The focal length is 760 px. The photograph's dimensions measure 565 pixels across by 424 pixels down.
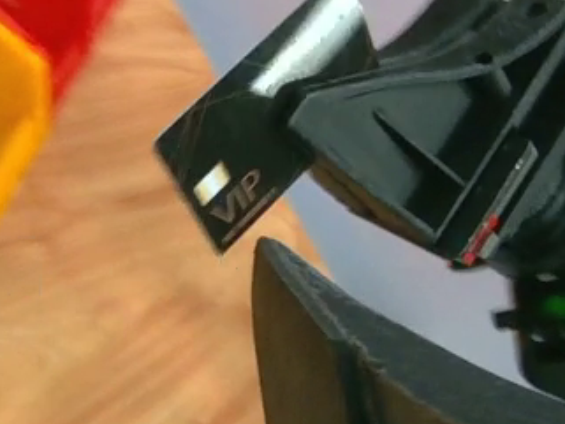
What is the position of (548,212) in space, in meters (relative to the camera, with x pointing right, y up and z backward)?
(0.104, 0.001, -0.336)

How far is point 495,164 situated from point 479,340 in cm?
59.2

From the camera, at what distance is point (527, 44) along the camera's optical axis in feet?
0.923

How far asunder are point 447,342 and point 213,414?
13.46 inches

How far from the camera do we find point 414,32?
0.975ft

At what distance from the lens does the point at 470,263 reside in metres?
0.288

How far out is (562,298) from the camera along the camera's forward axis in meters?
0.382

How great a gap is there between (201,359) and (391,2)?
0.418 meters

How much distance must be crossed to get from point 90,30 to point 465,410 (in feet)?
1.933

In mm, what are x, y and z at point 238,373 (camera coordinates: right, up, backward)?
(-39, -133, -641)

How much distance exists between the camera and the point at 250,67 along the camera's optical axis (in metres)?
0.235

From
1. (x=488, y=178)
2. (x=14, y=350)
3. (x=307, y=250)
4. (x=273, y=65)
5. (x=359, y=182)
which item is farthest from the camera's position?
(x=307, y=250)

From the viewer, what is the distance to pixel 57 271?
0.531 meters

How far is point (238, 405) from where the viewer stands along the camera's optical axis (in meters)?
0.625

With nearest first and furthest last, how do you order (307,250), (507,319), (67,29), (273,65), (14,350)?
(273,65) < (507,319) < (14,350) < (67,29) < (307,250)

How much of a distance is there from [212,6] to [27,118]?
16.74 inches

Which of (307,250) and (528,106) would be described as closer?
(528,106)

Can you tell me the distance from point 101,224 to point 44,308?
0.333ft

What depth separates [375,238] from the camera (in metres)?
0.861

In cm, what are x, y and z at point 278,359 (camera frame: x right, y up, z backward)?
(-0.1, -2.3, -12.5)

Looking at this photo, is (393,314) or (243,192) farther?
(393,314)

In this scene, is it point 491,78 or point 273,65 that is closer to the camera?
point 273,65

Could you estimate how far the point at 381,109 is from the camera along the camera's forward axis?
0.849 feet
